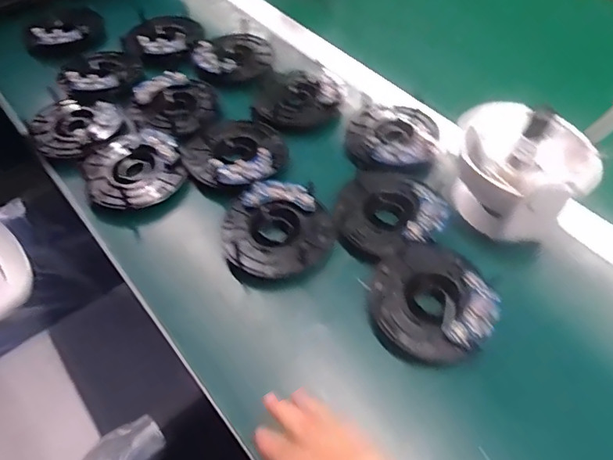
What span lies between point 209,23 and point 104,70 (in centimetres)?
19.2

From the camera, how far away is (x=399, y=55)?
87.4cm

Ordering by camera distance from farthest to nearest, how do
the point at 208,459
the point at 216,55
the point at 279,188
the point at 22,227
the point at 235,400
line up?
the point at 22,227 > the point at 216,55 > the point at 208,459 > the point at 279,188 > the point at 235,400

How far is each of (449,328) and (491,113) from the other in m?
0.204

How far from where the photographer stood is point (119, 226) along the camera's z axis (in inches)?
19.46

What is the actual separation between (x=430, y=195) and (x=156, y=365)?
53.0cm

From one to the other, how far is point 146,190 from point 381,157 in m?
0.240

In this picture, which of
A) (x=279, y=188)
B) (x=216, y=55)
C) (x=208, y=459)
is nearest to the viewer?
(x=279, y=188)

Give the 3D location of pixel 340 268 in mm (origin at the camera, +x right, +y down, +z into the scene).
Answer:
(30, 34, 443)

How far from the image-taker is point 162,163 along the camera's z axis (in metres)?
0.508

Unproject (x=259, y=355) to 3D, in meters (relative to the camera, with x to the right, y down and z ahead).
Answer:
(-0.040, 0.106, 0.422)

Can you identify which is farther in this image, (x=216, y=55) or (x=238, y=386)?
(x=216, y=55)

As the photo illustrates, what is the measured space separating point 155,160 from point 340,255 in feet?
0.713

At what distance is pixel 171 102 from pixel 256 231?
0.711 feet

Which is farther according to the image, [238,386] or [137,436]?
[137,436]

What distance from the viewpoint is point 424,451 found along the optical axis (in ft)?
1.209

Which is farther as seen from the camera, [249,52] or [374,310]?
[249,52]

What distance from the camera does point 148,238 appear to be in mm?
491

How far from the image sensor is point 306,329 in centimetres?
42.4

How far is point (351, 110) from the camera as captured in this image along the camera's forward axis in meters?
0.571

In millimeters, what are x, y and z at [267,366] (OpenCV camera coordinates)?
(-32, 114, 416)

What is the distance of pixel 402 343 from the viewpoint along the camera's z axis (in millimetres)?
388

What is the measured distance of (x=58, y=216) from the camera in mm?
713
